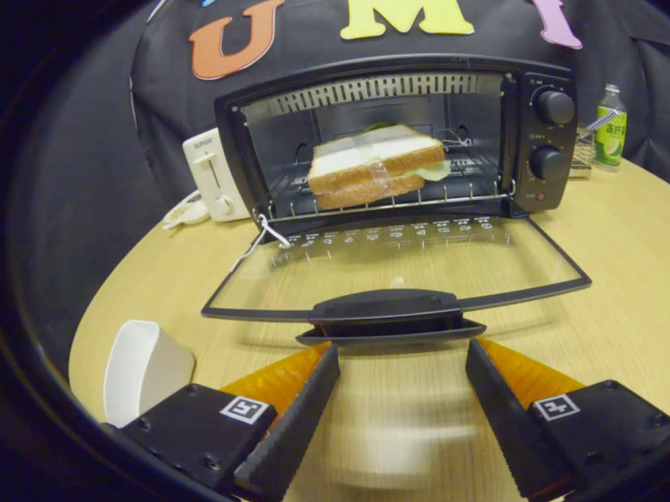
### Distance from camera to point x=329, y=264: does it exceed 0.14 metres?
Yes

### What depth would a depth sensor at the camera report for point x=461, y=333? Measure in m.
That's 0.130 metres.

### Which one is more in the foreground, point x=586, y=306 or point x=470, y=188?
The nearer one is point x=586, y=306.

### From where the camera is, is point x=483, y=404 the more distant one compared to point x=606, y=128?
No

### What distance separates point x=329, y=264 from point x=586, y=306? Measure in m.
Straight line: 0.228 metres.

